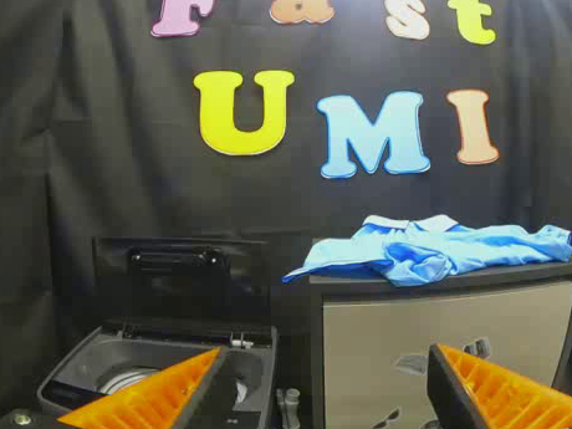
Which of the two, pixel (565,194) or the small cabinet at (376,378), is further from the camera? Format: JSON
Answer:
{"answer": "pixel (565,194)"}
